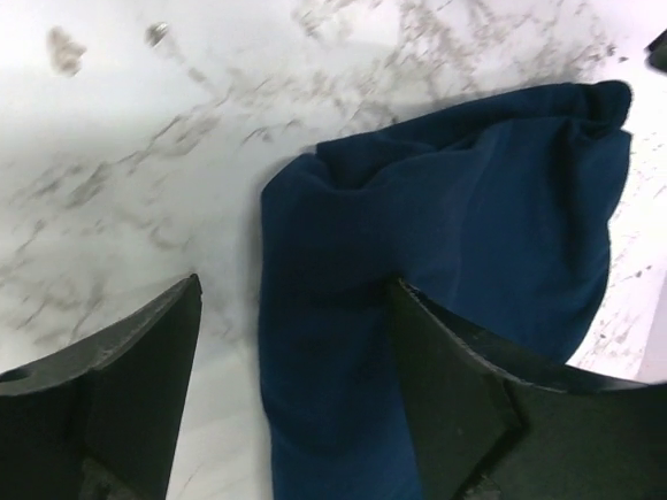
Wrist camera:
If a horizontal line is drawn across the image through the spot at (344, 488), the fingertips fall above it.
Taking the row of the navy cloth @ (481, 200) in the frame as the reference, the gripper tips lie below it.
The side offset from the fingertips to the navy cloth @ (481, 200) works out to 8.2 cm to the right.
